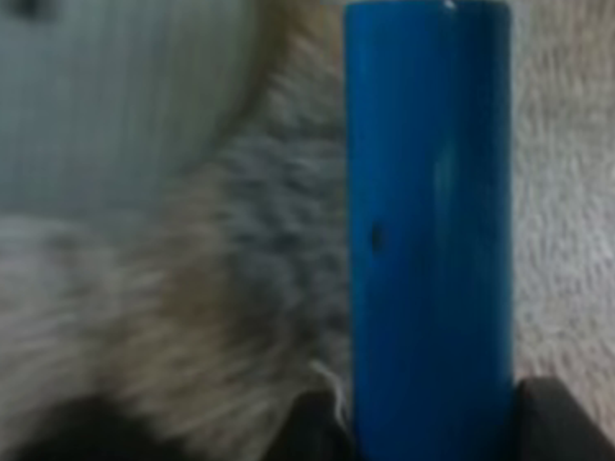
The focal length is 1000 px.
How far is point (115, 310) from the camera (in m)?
0.141
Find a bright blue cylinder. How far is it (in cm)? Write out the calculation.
Position in the image: (428, 58)
Edge pixels: (351, 264), (509, 262)
Size in the image = sqrt((509 - 351)^2 + (264 - 262)^2) = 158 px
Real size: about 1.3 cm
Distance from the camera = focal length * real size / size in the image = 1000 * 1.3 / 158 = 8.2 cm
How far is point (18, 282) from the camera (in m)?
0.139
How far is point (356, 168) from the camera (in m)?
0.083
